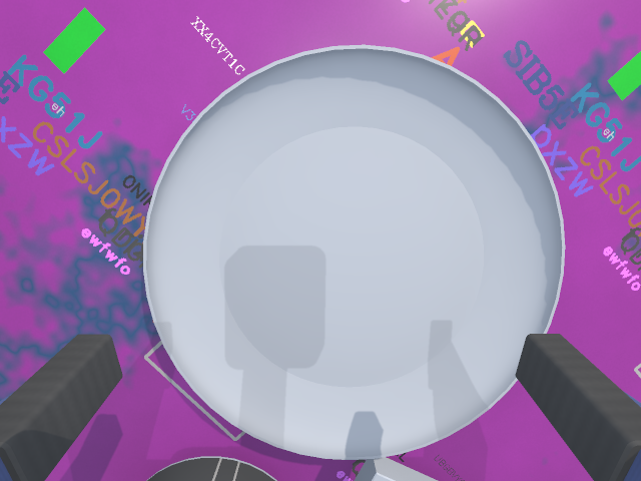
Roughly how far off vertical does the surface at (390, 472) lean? Approximately 1 degree.
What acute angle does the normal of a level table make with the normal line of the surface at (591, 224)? Approximately 0 degrees.
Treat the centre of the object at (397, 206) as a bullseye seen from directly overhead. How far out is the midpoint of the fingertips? Approximately 0.7 inches.
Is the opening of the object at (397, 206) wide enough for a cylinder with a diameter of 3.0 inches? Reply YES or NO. YES.
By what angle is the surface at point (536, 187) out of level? Approximately 42 degrees.
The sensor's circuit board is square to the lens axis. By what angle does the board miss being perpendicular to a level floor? Approximately 82 degrees.
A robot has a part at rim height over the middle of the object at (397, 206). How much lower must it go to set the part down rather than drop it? Approximately 0.5 inches.
